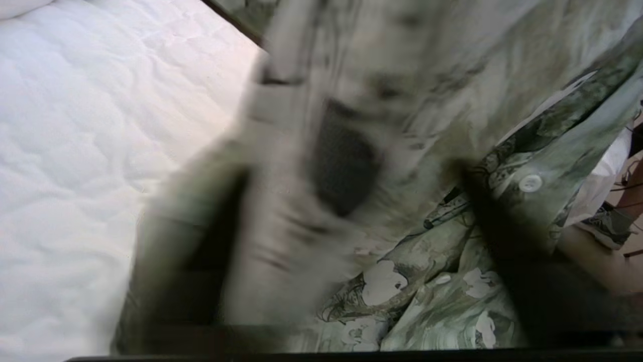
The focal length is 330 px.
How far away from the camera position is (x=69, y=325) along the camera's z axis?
1.113ft

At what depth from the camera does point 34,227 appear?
382 mm

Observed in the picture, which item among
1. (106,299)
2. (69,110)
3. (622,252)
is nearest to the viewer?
(106,299)

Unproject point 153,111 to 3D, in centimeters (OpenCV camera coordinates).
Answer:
(-27.1, -11.8, 52.1)

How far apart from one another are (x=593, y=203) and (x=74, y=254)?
4.058 ft

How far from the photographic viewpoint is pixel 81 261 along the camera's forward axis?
14.73 inches

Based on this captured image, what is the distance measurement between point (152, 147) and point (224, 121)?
0.394 feet

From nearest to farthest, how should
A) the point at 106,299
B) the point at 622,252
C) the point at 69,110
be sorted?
the point at 106,299 → the point at 69,110 → the point at 622,252

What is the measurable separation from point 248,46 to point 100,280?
0.520 meters

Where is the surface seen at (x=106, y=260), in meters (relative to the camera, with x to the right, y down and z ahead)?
(-0.255, 0.088, 0.382)

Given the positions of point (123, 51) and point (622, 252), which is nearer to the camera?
point (123, 51)

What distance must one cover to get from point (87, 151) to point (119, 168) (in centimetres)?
5.3

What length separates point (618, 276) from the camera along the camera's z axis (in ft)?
4.786

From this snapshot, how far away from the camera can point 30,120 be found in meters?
0.456

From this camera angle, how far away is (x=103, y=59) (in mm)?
558

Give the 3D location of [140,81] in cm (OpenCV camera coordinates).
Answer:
(-30.8, -17.5, 55.0)

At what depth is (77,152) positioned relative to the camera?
17.64 inches

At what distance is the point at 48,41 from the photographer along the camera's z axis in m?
0.548

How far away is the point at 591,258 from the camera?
59.28 inches

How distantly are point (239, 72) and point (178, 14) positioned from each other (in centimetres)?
21.3

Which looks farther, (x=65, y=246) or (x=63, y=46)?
(x=63, y=46)

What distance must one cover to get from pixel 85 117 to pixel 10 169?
0.381 ft
